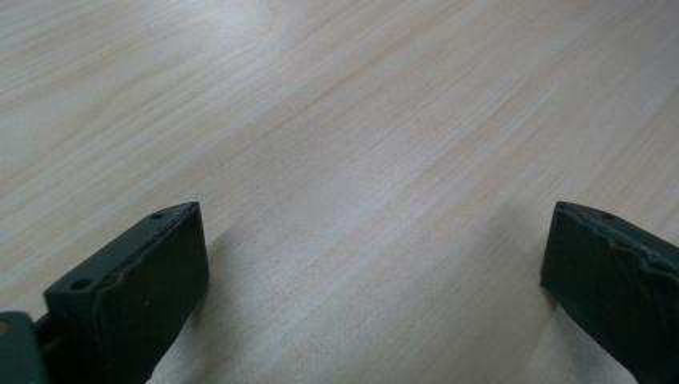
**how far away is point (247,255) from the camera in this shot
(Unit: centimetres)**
10.4 centimeters

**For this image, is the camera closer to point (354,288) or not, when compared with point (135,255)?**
no

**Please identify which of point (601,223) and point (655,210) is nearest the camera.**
point (601,223)

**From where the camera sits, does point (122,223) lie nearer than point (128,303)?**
no

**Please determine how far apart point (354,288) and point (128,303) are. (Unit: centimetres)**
5.7 centimeters

